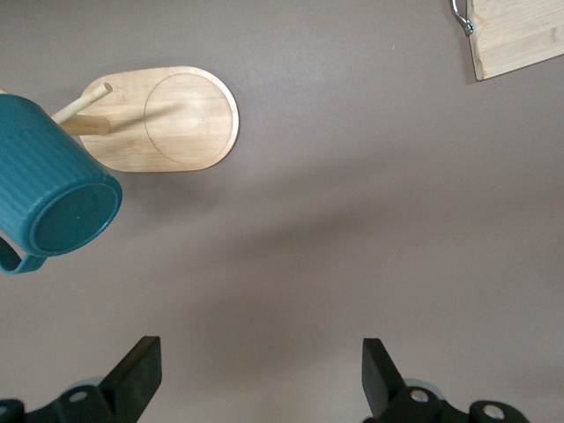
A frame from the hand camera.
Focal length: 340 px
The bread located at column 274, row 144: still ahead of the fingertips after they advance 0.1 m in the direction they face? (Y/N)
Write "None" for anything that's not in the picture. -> None
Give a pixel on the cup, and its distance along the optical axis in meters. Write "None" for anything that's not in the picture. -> column 55, row 187, 0.224 m
